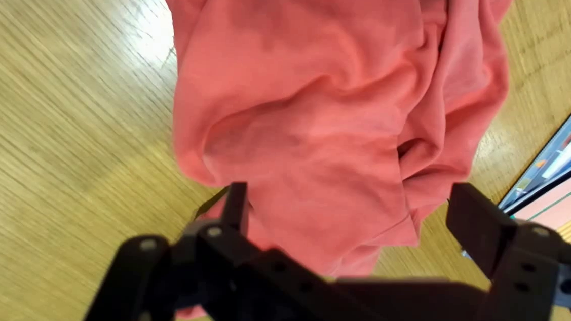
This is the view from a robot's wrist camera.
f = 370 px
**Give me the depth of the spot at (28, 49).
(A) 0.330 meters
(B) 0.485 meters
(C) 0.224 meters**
A

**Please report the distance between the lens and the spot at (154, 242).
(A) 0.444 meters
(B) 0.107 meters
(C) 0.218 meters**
B

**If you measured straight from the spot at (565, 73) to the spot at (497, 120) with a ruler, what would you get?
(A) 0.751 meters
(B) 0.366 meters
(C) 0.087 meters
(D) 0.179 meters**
C

